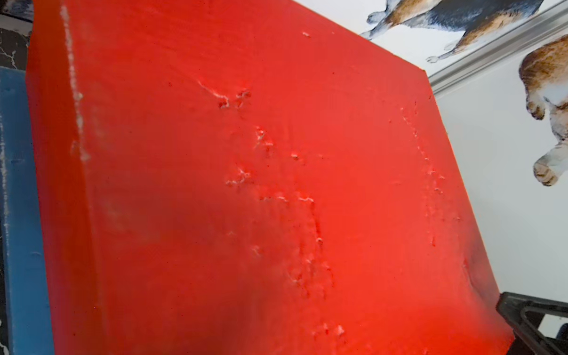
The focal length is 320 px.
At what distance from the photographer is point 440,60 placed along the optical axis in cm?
66.2

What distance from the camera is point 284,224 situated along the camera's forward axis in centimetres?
13.2

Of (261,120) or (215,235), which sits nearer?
(215,235)

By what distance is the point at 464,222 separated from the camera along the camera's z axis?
297 mm

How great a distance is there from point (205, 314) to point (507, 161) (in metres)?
0.70

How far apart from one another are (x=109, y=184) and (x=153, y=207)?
0.046ft

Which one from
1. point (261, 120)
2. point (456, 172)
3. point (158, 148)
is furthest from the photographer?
point (456, 172)

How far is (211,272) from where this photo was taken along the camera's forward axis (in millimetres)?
99

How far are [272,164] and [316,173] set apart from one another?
3.1 centimetres

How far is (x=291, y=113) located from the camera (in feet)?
0.53

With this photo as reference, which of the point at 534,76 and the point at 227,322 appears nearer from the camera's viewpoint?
the point at 227,322

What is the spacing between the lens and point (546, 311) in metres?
0.24

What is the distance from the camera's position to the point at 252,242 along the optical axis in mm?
116

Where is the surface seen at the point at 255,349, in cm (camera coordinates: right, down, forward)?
(-1.0, 5.4, 10.1)

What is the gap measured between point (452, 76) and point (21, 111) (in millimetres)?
716

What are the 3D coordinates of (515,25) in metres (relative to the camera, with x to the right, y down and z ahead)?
(0.387, -0.238, 0.618)

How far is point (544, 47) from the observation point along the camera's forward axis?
0.62 m

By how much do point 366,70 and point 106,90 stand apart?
19.6 cm

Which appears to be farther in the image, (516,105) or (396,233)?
(516,105)

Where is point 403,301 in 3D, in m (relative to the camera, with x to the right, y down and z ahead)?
(0.066, 0.066, 0.184)

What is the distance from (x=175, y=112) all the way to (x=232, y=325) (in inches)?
2.83

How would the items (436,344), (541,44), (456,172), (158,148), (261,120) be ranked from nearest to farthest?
(158,148) → (261,120) → (436,344) → (456,172) → (541,44)

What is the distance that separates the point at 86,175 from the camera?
8.2 cm
